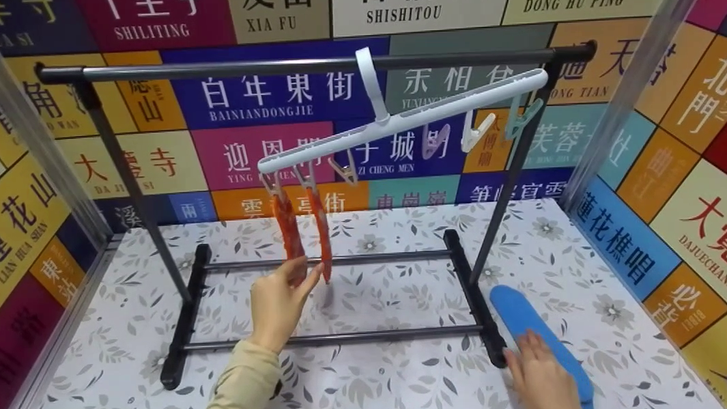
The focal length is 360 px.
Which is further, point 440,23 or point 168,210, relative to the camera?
point 168,210

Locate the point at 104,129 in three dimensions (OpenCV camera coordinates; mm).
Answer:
(-327, -95, 427)

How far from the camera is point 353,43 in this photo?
664mm

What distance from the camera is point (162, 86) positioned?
0.679 m

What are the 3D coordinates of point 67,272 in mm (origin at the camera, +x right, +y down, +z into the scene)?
(-690, 158, 776)

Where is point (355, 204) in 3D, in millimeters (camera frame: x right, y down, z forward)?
(-23, 0, 939)

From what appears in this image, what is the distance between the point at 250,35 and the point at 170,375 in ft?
1.989

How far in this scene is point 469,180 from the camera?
95.0 centimetres

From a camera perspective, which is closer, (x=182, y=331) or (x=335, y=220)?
(x=182, y=331)

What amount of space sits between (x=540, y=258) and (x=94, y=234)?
1086 mm

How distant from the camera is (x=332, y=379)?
613mm

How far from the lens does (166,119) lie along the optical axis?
0.725 m

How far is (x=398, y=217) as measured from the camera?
3.063 feet

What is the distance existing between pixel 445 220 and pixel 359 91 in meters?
0.395

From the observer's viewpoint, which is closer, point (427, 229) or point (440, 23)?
point (440, 23)

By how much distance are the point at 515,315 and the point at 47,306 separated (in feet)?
3.247

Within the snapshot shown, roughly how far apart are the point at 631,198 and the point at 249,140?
2.778ft

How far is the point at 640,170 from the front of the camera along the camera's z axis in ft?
2.671

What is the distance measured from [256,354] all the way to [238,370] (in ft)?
0.090

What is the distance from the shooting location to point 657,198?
2.566ft

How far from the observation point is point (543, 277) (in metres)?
0.807
